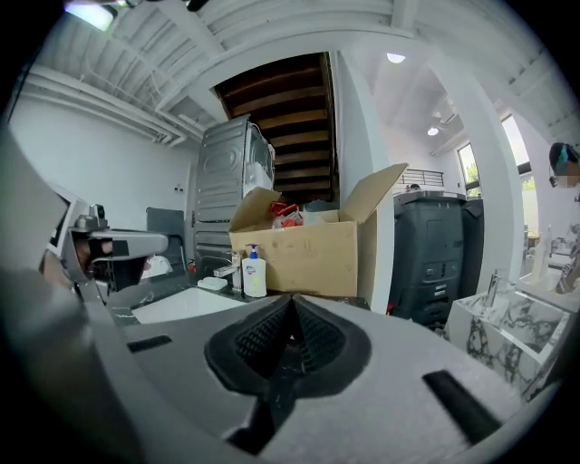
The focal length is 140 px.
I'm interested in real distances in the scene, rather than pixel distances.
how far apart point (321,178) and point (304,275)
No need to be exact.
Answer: Close to 204 cm.
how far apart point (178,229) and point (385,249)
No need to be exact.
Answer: Close to 270 cm.
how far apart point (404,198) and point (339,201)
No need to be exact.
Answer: Close to 169 cm.
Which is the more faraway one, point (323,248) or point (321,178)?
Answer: Point (321,178), it's more distant.
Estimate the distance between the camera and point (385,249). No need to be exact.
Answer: The depth is 59 cm.
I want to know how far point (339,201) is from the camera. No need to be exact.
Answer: Around 235 cm.
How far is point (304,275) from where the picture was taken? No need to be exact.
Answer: It's 49 cm away.
